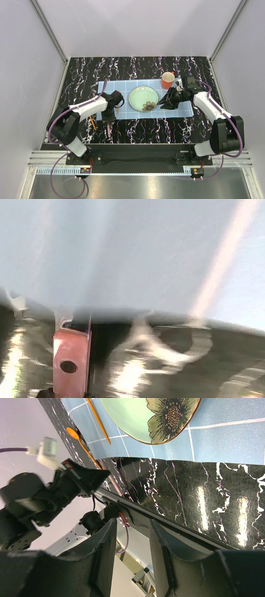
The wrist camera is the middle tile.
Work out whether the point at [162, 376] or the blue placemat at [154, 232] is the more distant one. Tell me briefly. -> Probably the point at [162, 376].
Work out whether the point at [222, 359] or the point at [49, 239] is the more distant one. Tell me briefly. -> Probably the point at [222, 359].
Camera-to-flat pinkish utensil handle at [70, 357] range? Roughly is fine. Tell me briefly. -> It's about 13 cm away.
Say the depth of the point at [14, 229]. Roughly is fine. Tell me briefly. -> Roughly 12 cm from the viewpoint.
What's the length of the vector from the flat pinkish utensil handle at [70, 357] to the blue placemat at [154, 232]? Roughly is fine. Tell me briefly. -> Around 5 cm, point to point.
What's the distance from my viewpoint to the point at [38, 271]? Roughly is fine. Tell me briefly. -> Depth: 13 cm.
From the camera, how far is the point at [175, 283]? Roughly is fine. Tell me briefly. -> Estimated at 13 cm.
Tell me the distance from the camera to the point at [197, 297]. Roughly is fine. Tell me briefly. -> Maybe 13 cm.
